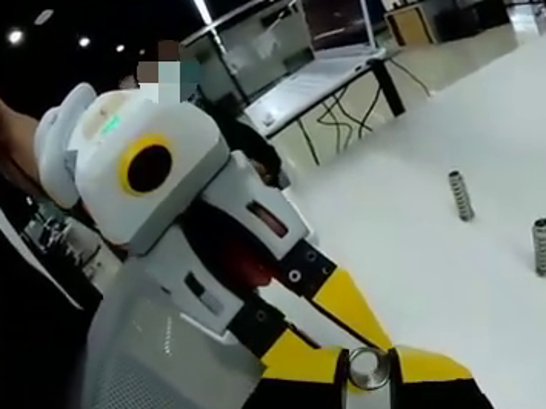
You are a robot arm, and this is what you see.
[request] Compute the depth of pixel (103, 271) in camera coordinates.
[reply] 3.762 m
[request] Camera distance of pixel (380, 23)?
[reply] 4.755 m
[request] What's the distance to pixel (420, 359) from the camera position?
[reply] 0.088 m
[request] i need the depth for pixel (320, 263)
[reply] 0.148 m
